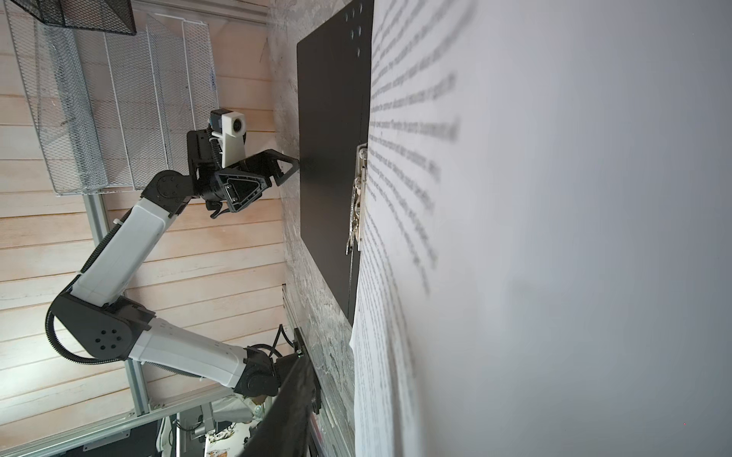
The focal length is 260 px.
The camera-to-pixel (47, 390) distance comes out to 66.2cm.
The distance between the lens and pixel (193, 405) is 81.6cm.
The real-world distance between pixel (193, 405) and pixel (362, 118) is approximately 100.1cm.
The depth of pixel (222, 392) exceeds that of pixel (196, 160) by 38.2cm.
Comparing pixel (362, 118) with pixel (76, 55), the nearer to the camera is pixel (362, 118).
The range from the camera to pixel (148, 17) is 50.0cm.
